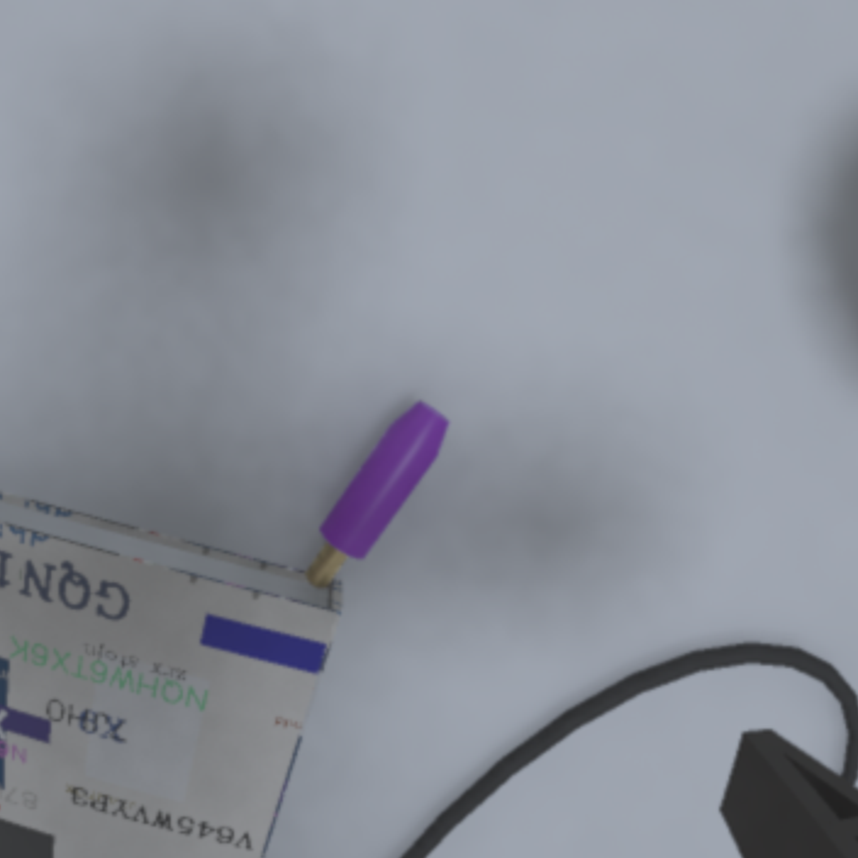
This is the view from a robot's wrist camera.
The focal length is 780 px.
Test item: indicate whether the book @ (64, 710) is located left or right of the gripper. left
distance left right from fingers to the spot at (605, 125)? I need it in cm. right 4.9 centimetres
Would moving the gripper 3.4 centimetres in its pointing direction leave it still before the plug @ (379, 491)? yes
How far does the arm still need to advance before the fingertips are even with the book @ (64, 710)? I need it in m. around 0.062 metres
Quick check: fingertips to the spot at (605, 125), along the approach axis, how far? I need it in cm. around 7.6 centimetres
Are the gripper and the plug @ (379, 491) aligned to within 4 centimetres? yes
